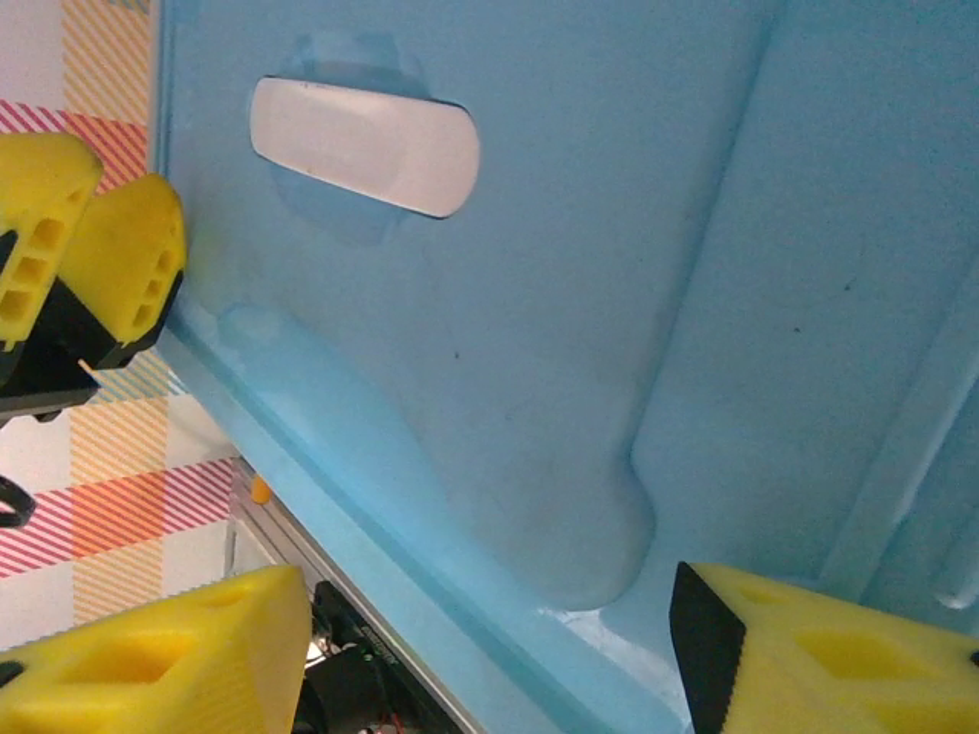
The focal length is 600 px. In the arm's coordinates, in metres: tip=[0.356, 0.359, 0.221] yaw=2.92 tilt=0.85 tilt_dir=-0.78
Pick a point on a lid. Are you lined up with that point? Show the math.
Lid: at (684, 337)
Where the gripper would land if it went straight down: (599, 547)
Gap right in the image ≈ 0.018 m
Gap up in the image ≈ 0.039 m
Image right, in the arm's axes = (cos(yaw), sin(yaw)) = (cos(2.92), sin(2.92)) = (-0.976, 0.220)
Image up, in the arm's axes = (-sin(yaw), cos(yaw)) = (-0.220, -0.976)
Move = gap right × image right + gap up × image up = 0.018 × (-0.976, 0.220) + 0.039 × (-0.220, -0.976) = (-0.026, -0.034) m
Goal = tip + move = (0.356, 0.359) + (-0.026, -0.034) = (0.330, 0.325) m
Distance to move = √((-0.026)² + (-0.034)²) = 0.043 m
Lined up (within 0.02 m)? 0.043 ≥ 0.02, so no
